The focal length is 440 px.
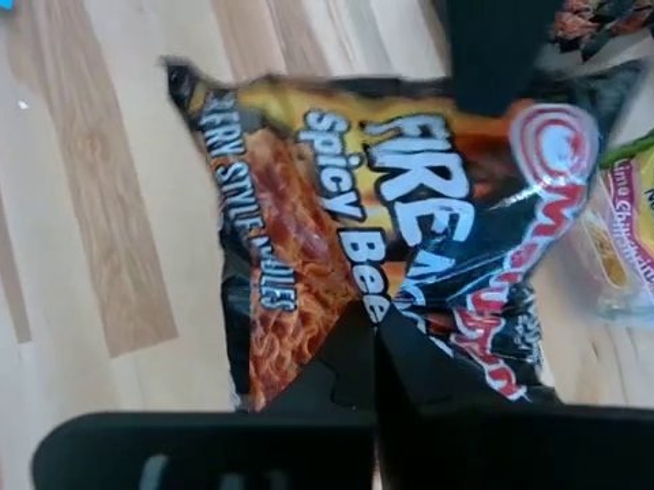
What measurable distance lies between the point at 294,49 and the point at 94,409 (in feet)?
0.99

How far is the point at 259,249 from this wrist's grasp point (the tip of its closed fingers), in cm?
3.2

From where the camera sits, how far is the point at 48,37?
320 mm

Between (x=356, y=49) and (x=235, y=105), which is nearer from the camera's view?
(x=235, y=105)

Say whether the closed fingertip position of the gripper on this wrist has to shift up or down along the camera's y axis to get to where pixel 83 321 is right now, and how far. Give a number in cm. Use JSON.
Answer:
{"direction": "down", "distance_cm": 3.2}

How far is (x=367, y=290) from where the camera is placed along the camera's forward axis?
104 mm

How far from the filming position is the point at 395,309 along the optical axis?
100mm

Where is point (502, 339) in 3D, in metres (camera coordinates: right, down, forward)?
(0.044, 0.024, 0.110)

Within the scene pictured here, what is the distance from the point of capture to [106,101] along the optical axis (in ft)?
1.05

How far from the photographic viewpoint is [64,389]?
27.8 cm

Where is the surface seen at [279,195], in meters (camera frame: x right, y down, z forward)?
(-0.011, -0.012, 0.106)

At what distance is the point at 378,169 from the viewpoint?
9.9cm

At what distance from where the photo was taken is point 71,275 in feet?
0.96

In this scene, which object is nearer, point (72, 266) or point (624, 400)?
point (72, 266)

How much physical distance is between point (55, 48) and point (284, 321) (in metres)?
0.33

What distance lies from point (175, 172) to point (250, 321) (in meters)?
0.24

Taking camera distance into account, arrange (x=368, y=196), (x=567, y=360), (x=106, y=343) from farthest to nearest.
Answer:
(x=567, y=360) → (x=106, y=343) → (x=368, y=196)

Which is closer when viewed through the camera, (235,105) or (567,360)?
(235,105)

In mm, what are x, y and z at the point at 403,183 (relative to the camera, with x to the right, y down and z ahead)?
(17, -14, 99)

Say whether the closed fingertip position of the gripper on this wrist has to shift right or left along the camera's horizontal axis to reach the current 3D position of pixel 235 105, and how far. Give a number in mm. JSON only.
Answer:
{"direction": "left", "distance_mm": 31}

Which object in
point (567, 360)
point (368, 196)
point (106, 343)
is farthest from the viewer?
point (567, 360)

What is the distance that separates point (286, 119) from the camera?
10.3 cm

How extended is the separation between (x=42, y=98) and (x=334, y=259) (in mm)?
311

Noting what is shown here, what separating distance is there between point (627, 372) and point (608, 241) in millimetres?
126

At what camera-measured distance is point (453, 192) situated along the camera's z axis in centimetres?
9.9

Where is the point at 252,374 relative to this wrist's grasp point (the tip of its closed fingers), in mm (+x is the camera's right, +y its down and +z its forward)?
(-28, 14, 2)

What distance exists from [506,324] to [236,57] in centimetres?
31.2
